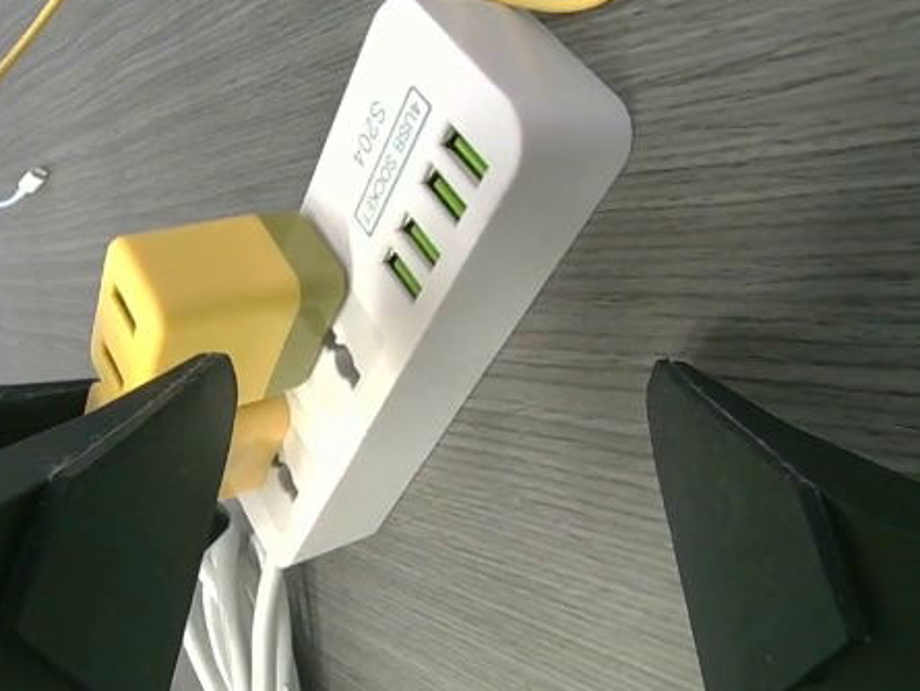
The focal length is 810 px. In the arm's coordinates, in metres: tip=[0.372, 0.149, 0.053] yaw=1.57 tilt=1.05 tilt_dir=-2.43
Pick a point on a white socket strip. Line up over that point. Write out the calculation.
White socket strip: pixel (474, 149)
Spot straight below the gripper: (573, 348)
Offset right in the picture ≈ 0.004 m
Offset up in the picture ≈ 0.042 m
Picture right, in the arm's axes = (cos(yaw), sin(yaw)) = (cos(1.57), sin(1.57)) = (0.001, 1.000)
Picture up, in the arm's axes = (-sin(yaw), cos(yaw)) = (-1.000, 0.001)
Move = offset right * picture right + offset up * picture up = 0.004 * (0.001, 1.000) + 0.042 * (-1.000, 0.001) = (-0.042, 0.004) m
New position = tip + move = (0.372, 0.149) + (-0.042, 0.004) = (0.330, 0.153) m
Distance to move = sqrt((-0.042)^2 + 0.004^2) = 0.042 m
Already lined up (within 0.02 m)? 0.042 >= 0.02, so no
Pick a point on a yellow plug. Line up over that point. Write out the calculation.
Yellow plug: pixel (249, 288)
Spot straight below the gripper: (573, 348)
Offset right in the picture ≈ -0.036 m
Offset up in the picture ≈ 0.014 m
Picture right, in the arm's axes = (cos(yaw), sin(yaw)) = (cos(1.57), sin(1.57)) = (0.001, 1.000)
Picture up, in the arm's axes = (-sin(yaw), cos(yaw)) = (-1.000, 0.001)
Move = offset right * picture right + offset up * picture up = -0.036 * (0.001, 1.000) + 0.014 * (-1.000, 0.001) = (-0.014, -0.036) m
New position = tip + move = (0.372, 0.149) + (-0.014, -0.036) = (0.358, 0.113) m
Distance to move = sqrt((-0.014)^2 + (-0.036)^2) = 0.039 m
Already lined up (within 0.02 m)? 0.039 >= 0.02, so no
